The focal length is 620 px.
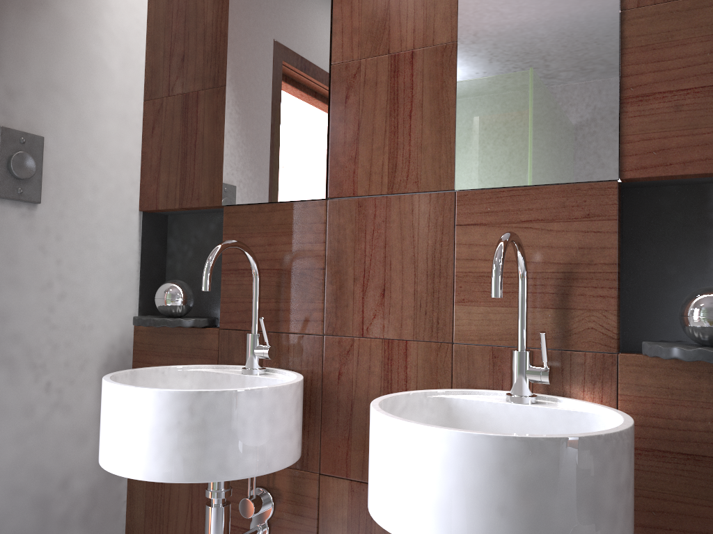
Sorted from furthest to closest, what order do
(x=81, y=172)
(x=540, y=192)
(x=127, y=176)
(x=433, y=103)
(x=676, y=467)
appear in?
(x=127, y=176)
(x=81, y=172)
(x=433, y=103)
(x=540, y=192)
(x=676, y=467)

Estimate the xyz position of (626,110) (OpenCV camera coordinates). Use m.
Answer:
(0.50, -0.29, 1.14)

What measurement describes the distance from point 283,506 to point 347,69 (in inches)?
40.8

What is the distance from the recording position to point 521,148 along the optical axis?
48.1 inches

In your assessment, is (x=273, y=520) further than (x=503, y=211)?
Yes

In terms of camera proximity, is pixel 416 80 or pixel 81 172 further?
pixel 81 172

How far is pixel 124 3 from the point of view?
171 centimetres

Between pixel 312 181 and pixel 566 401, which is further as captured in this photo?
pixel 312 181

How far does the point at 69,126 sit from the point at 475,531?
1.35 meters

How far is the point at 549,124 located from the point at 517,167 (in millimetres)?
99

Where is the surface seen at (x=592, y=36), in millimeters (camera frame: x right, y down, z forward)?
(446, -437, 1169)

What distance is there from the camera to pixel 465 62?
1.29 metres

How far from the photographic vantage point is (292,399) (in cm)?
124

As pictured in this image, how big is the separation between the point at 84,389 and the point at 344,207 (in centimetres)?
83

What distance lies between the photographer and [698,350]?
97cm

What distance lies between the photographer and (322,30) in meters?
1.47

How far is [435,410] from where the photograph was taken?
1.19 meters

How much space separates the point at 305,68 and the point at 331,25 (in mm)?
116

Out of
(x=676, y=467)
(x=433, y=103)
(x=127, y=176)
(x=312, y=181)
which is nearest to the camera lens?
(x=676, y=467)

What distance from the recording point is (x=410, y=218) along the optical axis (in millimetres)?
1338

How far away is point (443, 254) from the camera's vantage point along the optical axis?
1297 mm

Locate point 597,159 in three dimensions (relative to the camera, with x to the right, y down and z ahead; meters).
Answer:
(0.45, -0.20, 1.15)

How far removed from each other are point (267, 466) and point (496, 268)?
0.58 m
